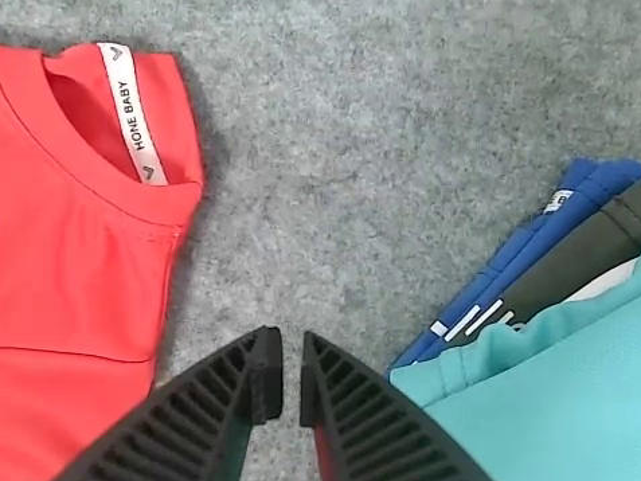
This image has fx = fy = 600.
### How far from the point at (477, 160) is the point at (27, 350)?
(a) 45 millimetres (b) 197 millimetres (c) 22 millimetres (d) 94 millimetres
(b) 197 millimetres

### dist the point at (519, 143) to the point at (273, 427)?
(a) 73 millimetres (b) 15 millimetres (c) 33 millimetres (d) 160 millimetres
(d) 160 millimetres

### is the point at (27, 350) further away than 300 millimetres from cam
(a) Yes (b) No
(b) No

